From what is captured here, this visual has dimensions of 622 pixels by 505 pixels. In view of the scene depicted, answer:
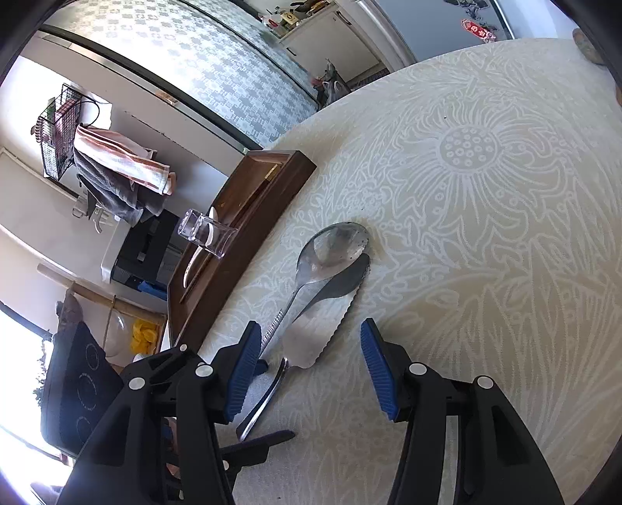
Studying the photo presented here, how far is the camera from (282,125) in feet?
3.547

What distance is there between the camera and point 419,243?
12.4 cm

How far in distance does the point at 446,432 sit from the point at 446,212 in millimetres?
115

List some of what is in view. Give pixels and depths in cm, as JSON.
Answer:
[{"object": "spoon", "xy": [331, 249], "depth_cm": 15.6}, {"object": "server", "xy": [323, 323], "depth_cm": 14.5}]

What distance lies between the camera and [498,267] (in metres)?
0.087

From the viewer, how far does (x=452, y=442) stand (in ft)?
0.222

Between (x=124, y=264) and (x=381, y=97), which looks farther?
(x=124, y=264)

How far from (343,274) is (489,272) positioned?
88 mm

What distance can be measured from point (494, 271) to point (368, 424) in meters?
0.098

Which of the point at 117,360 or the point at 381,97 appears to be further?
the point at 117,360

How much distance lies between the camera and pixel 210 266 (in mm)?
296

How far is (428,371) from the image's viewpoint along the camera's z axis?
0.072 metres

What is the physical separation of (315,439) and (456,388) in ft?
0.293

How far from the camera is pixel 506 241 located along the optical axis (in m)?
0.088

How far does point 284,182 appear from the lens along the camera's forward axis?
8.91 inches

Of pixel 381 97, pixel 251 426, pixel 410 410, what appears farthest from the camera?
pixel 381 97

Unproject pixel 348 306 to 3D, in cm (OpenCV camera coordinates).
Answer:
(2.3, 2.7, 14.0)

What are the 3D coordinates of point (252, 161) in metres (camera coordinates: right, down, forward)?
(-0.091, -0.161, 0.349)
